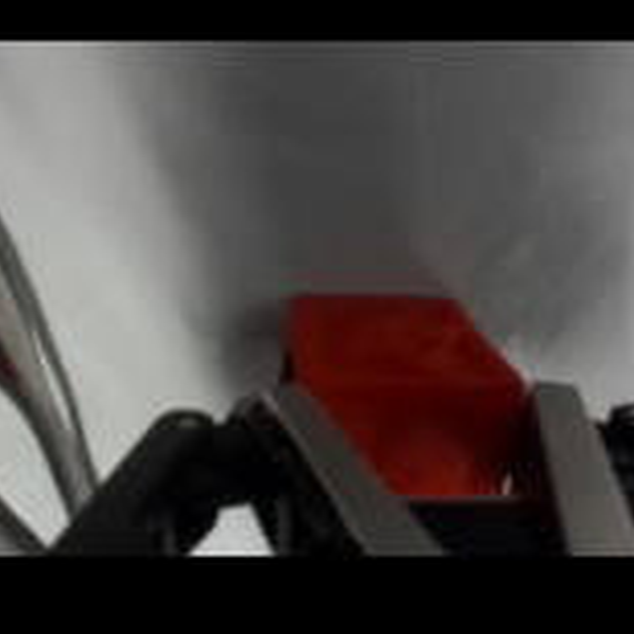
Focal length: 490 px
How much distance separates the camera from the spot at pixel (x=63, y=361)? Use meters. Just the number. 0.158
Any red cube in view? Yes
